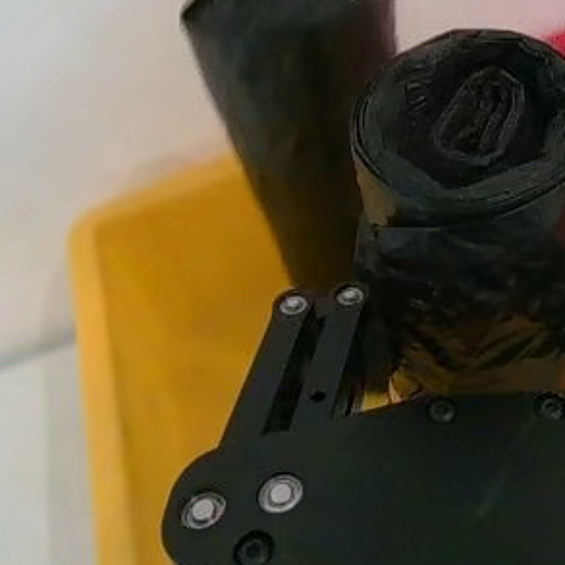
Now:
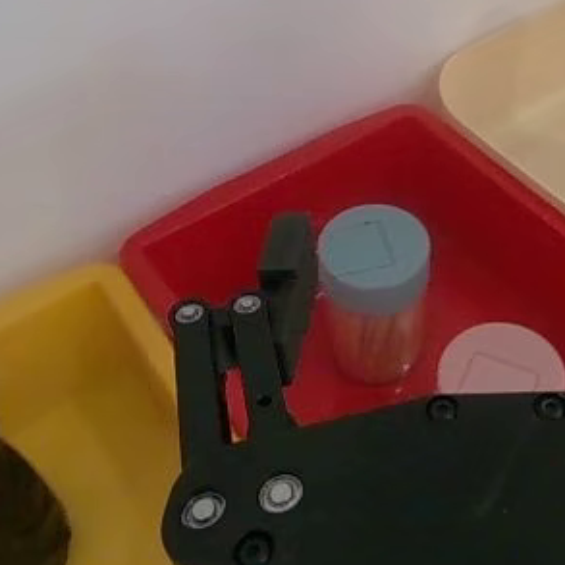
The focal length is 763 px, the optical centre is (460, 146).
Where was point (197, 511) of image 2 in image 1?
on the gripper
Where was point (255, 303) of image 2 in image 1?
on the gripper
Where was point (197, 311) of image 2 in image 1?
on the gripper
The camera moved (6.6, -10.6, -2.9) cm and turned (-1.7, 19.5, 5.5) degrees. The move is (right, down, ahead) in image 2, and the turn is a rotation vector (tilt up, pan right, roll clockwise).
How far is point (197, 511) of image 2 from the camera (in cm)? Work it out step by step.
In image 1: it moves with the camera, so can't triangulate
Depth ≈ 10.5 cm
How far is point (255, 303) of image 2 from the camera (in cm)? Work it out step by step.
In image 1: it moves with the camera, so can't triangulate
Depth ≈ 15.3 cm
